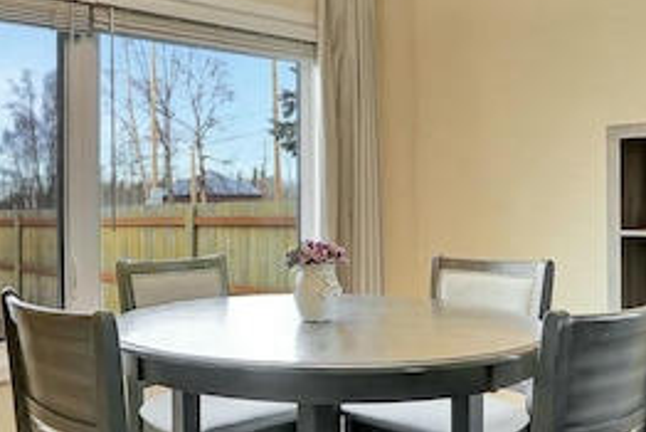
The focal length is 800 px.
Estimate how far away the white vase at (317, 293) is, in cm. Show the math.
Endpoints: (317, 264), (317, 323)
Real span ≈ 14.8 cm
Span in the image = 323 − 264 = 59 px
Depth = focal length × real span / span in the image = 800 × 14.8 / 59 = 200.7 cm
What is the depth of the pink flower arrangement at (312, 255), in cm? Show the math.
Endpoints: (285, 256), (347, 252)
Real span ≈ 15.5 cm
Span in the image = √((347 − 285)² + (256 − 252)²) = 62 px
Depth = focal length × real span / span in the image = 800 × 15.5 / 62 = 200.0 cm
